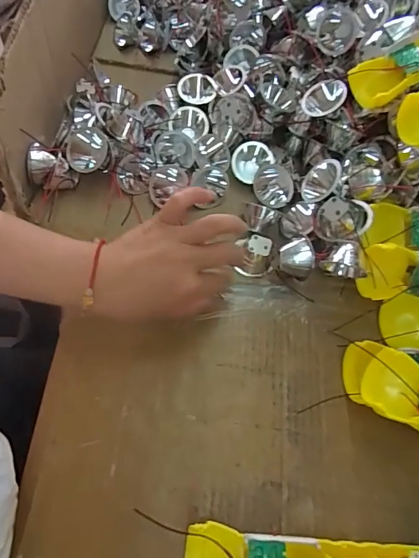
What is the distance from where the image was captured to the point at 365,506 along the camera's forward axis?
314mm

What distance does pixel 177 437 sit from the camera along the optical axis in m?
0.331

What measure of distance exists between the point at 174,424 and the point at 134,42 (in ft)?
1.543

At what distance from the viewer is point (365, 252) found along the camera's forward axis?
0.353 metres

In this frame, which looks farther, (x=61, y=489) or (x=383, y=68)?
(x=383, y=68)

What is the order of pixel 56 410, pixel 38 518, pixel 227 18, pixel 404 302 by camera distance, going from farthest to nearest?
pixel 227 18 → pixel 404 302 → pixel 56 410 → pixel 38 518

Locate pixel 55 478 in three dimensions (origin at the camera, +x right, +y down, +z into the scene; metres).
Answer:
(-0.116, 0.148, 0.315)

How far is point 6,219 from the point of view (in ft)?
0.994

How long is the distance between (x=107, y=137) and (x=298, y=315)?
0.244 metres

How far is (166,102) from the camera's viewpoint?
1.468 feet

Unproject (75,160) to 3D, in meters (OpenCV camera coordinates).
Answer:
(-0.127, -0.112, 0.383)

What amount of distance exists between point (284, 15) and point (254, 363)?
1.307 ft

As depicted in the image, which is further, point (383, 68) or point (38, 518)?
point (383, 68)

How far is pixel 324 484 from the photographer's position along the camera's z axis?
0.321 metres

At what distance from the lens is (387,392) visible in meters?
0.327

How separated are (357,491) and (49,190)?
367mm

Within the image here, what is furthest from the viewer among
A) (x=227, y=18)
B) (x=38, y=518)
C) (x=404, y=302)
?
(x=227, y=18)

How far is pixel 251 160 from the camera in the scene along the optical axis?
44.7 centimetres

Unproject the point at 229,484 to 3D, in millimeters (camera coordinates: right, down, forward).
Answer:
(14, 152, 319)

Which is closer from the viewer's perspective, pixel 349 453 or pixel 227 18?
pixel 349 453

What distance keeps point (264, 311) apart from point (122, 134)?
21.6 centimetres

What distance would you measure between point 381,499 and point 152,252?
9.71 inches

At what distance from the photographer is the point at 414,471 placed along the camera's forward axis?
328mm
